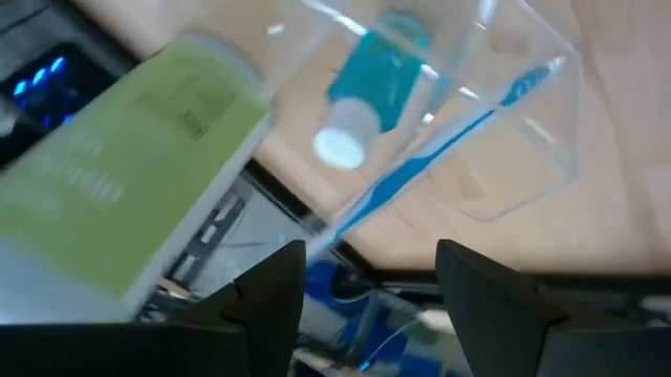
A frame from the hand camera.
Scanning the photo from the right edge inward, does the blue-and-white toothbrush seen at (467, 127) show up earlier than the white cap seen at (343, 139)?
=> yes
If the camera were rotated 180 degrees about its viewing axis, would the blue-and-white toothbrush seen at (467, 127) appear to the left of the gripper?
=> yes
